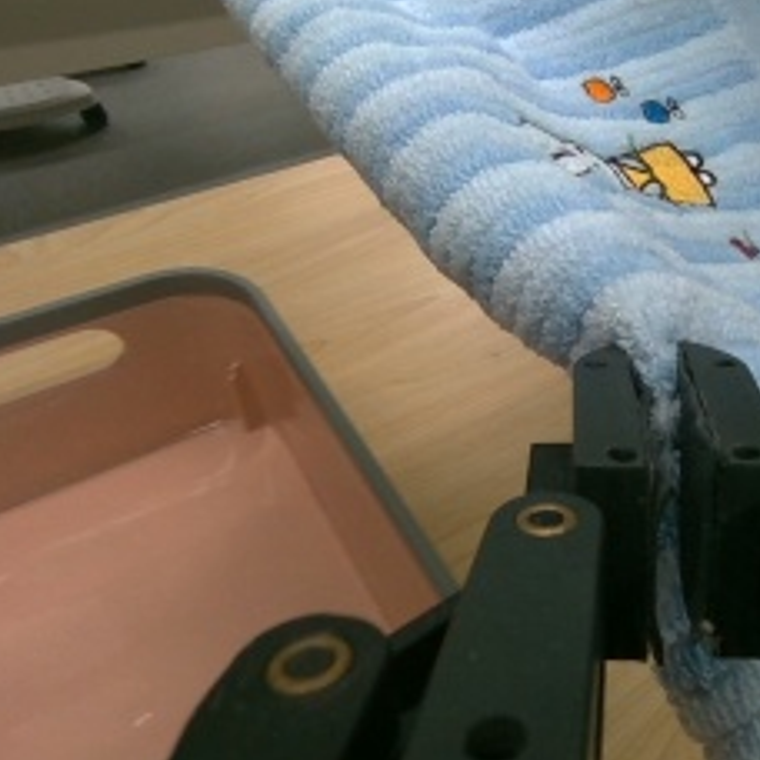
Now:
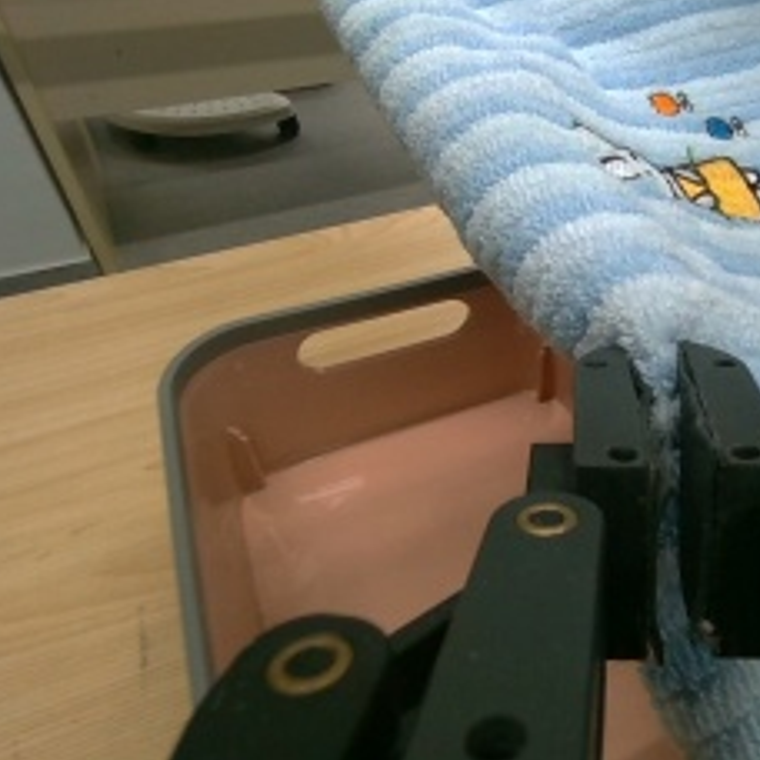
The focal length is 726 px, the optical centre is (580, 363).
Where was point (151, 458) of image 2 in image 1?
out of view
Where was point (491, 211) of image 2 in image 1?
moved
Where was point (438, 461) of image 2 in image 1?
[107, 522]
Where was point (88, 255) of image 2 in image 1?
out of view
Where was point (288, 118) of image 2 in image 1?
[91, 107]
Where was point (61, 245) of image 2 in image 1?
out of view
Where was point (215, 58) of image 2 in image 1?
out of view
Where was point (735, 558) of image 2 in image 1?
on the gripper
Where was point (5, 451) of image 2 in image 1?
out of view
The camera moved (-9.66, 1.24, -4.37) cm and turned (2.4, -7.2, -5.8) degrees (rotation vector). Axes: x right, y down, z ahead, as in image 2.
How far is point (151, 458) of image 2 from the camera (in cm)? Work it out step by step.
Match in image 1: out of view, so can't triangulate
Depth ≈ 36.6 cm
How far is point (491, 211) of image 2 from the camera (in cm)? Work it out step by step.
Match in image 1: it moved, so can't triangulate
Depth ≈ 13.0 cm
